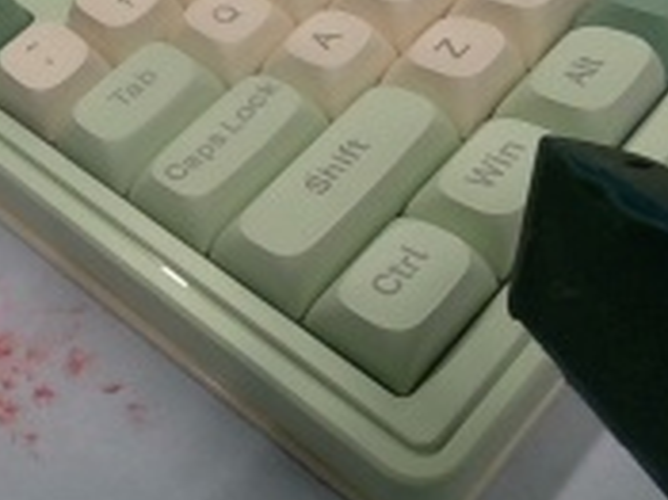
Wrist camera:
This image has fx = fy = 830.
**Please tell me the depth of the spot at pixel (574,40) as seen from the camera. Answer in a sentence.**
It's about 0.143 m away.

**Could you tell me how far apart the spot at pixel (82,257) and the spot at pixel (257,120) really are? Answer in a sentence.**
My estimate is 0.040 m.

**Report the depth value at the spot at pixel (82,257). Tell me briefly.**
0.142 m from the camera.

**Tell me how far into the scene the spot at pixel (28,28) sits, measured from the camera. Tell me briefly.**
About 0.157 m.

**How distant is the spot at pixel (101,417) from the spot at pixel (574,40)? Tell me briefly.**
Close to 0.100 m.

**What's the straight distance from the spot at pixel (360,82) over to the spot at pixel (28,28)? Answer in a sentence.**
That's roughly 0.068 m.

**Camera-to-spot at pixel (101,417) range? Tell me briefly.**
Approximately 0.140 m.

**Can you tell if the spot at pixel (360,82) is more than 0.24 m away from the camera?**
no

